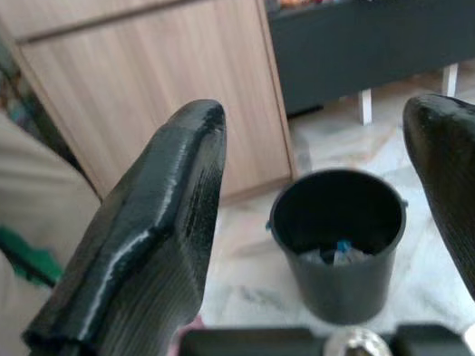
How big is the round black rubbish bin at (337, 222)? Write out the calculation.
True size: about 34.9 cm
Endpoints: (313, 313), (351, 170)
Size in pixels = sqrt((351 - 313)^2 + (313 - 170)^2) = 148 px
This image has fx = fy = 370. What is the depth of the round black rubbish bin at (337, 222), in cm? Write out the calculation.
Depth = focal length * true size / size in pixels = 370 * 34.9 / 148 = 87.2 cm
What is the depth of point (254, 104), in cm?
103.3
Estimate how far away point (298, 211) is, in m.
0.916
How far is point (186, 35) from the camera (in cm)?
88.9
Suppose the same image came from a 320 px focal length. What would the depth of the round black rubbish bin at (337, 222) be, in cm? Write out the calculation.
Depth = focal length * true size / size in pixels = 320 * 34.9 / 148 = 75.5 cm
